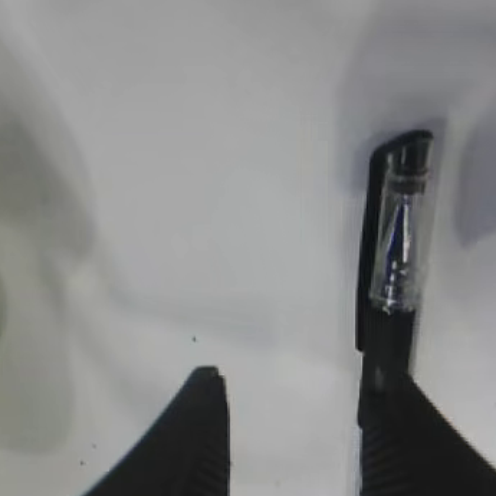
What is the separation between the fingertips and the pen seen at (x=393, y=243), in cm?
4.2cm
